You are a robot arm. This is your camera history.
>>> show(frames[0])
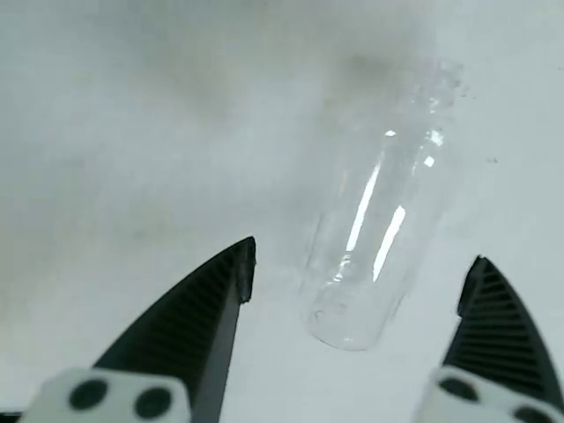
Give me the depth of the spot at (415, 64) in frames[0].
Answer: It's roughly 0.155 m from the lens.
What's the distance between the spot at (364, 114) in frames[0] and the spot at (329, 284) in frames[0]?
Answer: I get 0.083 m.
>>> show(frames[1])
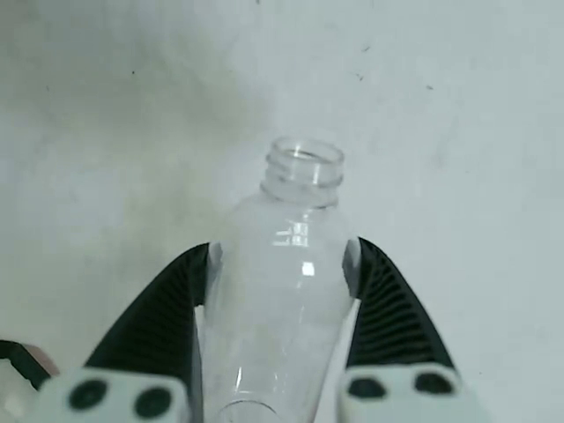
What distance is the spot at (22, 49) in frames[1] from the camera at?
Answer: That's 0.156 m.
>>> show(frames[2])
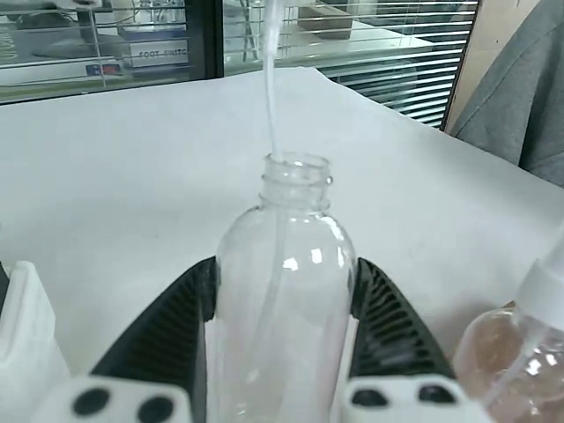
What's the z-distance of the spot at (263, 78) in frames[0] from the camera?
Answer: The depth is 0.161 m.
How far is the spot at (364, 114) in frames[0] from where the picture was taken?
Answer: The depth is 0.165 m.
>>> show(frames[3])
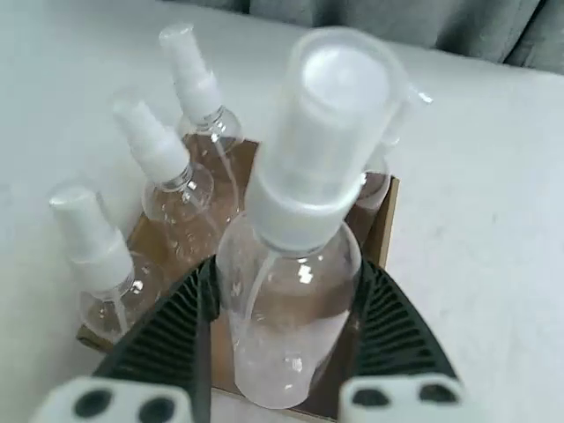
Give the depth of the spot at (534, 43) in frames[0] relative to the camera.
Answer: Roughly 0.149 m from the viewpoint.
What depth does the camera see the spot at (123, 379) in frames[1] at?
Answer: About 0.076 m from the camera.
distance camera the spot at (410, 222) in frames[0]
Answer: Somewhere near 0.177 m.
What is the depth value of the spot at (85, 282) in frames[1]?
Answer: It's roughly 0.189 m from the lens.
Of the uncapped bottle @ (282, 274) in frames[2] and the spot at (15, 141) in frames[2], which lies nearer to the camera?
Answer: The uncapped bottle @ (282, 274) in frames[2] is nearer the lens.
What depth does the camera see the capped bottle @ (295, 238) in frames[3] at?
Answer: Close to 0.101 m.
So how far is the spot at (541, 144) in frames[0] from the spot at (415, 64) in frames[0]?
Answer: Best guess: 0.061 m.
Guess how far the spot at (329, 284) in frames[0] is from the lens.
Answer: I'd say 0.196 m.
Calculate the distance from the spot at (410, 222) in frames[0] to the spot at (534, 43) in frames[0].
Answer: Close to 0.083 m.
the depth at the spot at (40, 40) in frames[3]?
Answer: 0.418 m.
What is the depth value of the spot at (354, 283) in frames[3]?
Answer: Estimated at 0.126 m.
